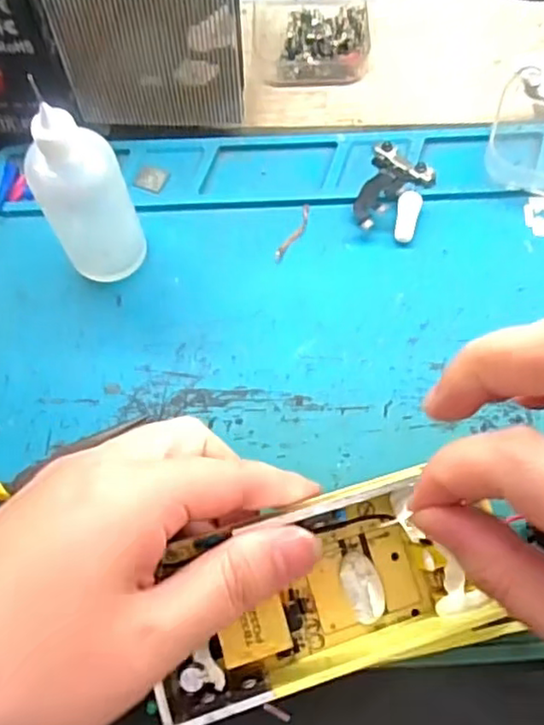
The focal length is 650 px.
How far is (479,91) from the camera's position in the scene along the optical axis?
0.354 metres

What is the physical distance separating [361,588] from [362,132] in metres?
0.227

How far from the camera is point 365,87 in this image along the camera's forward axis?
1.171ft

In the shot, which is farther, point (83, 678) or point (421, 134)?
point (421, 134)

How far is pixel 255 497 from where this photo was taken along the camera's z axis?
0.707ft

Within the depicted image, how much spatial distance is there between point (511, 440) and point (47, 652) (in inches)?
5.01

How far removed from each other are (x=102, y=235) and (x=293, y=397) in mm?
103

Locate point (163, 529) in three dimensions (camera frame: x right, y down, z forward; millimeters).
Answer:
(-31, 47, 183)

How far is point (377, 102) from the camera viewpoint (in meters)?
0.352

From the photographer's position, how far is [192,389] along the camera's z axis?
0.279 m

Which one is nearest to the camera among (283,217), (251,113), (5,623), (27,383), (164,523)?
(5,623)

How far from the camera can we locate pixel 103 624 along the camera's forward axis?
0.535 feet

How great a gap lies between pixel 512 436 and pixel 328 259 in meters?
0.159

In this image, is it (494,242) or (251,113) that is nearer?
(494,242)

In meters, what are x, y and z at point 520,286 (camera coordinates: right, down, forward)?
(0.114, -0.035, 0.296)

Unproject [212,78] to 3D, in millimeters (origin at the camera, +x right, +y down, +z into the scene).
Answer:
(-29, -138, 327)

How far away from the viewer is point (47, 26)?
28.7 cm

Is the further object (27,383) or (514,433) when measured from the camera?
(27,383)

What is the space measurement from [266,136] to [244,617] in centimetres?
24.1

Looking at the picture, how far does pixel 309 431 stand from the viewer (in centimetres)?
27.0

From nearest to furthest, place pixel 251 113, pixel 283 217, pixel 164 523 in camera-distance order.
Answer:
pixel 164 523
pixel 283 217
pixel 251 113

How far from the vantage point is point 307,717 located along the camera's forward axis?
0.224m
